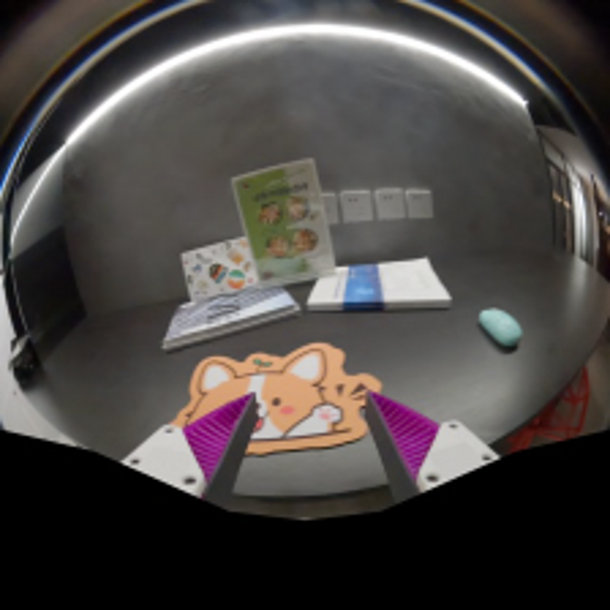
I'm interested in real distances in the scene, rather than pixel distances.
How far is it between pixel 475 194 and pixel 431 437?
855 mm

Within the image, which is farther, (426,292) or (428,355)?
(426,292)

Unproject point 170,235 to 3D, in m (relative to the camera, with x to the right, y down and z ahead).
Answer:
(-0.426, -0.217, 0.642)

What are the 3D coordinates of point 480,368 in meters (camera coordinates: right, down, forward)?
(0.247, 0.091, 0.258)

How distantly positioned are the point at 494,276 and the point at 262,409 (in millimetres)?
687

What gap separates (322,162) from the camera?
576 millimetres

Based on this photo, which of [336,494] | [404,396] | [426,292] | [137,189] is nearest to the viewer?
[336,494]

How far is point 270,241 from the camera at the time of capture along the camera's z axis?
59.3 cm

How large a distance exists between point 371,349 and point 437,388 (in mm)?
124

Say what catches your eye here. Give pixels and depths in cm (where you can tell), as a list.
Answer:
- grey table [437, 368]: 28.6 cm
- dark screen [39, 290]
- small teal mouse [499, 328]: 28.9 cm
- open book [232, 317]: 49.9 cm

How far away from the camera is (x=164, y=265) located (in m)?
0.679

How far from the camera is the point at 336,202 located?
0.621 metres

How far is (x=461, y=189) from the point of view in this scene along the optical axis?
591mm

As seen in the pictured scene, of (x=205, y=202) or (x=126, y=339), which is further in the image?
(x=205, y=202)

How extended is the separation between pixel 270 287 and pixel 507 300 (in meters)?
0.611

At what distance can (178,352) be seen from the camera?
42.0 centimetres

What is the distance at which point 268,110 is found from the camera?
19.78 inches

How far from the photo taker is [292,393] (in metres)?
0.290
